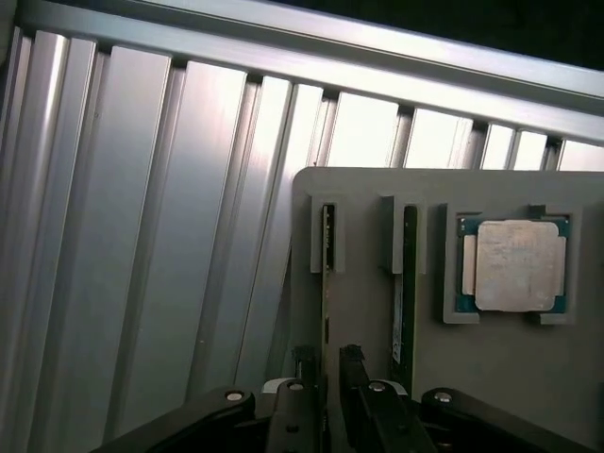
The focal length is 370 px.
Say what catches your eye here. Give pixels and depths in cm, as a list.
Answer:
- grey holder (366, 307): 18.7 cm
- processor (517, 264): 17.3 cm

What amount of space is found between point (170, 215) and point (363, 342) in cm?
11.9

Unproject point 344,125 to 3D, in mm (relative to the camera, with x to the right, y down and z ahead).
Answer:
(23, -54, 191)

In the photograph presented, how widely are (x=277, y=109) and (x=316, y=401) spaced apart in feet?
0.472

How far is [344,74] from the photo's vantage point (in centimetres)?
19.1

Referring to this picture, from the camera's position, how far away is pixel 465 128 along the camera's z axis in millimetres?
192

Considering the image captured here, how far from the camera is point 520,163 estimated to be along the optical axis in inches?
7.57

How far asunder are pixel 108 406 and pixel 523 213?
0.239 meters

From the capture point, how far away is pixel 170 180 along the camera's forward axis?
0.192 metres

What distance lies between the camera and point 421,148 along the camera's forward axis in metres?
0.191

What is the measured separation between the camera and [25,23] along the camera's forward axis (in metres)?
0.189

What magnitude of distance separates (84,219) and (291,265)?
0.111m

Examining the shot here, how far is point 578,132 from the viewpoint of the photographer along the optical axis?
0.192 meters

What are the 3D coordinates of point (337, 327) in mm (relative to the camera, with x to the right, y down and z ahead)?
(18, 49, 188)

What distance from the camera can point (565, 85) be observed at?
191 millimetres

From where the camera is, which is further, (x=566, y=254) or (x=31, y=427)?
(x=31, y=427)
